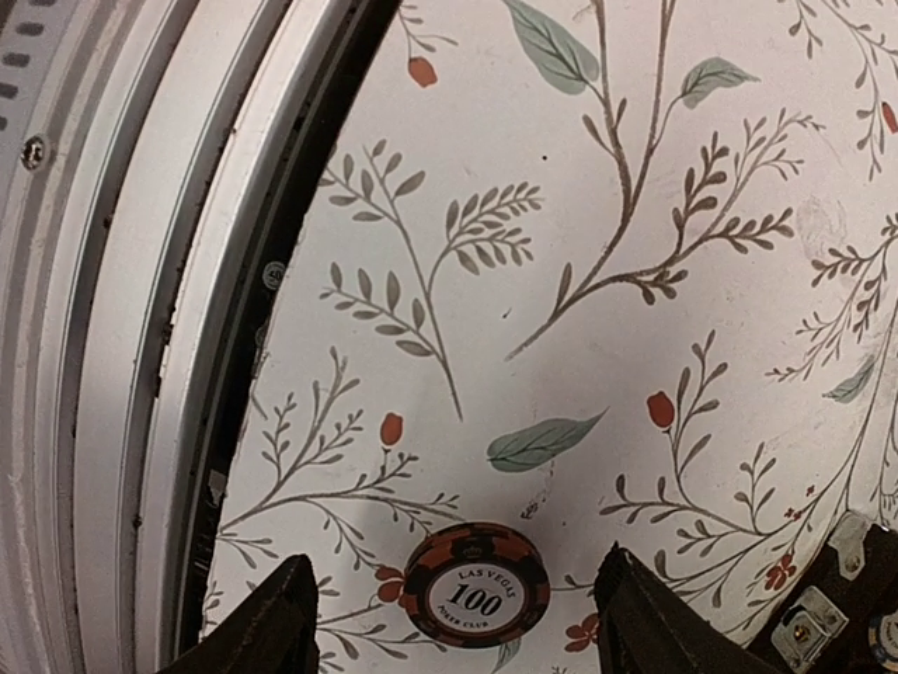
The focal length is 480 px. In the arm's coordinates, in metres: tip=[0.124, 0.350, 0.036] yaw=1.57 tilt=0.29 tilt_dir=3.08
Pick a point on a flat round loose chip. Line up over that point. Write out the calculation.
Flat round loose chip: pixel (477, 583)
Where the gripper would land: (455, 526)
Offset right in the picture ~ 0.005 m
Offset up in the picture ~ -0.016 m
Picture right, in the arm's axes = (cos(yaw), sin(yaw)) = (cos(1.57), sin(1.57)) = (0.001, 1.000)
Picture up, in the arm's axes = (-sin(yaw), cos(yaw)) = (-1.000, 0.001)
Move = offset right * picture right + offset up * picture up = 0.005 * (0.001, 1.000) + (-0.016) * (-1.000, 0.001) = (0.016, 0.005) m
New position = tip + move = (0.124, 0.350) + (0.016, 0.005) = (0.140, 0.355) m
Length of the move = sqrt(0.016**2 + 0.005**2) = 0.017 m
Lined up before moving (within 0.02 m)? 0.017 < 0.02, so yes
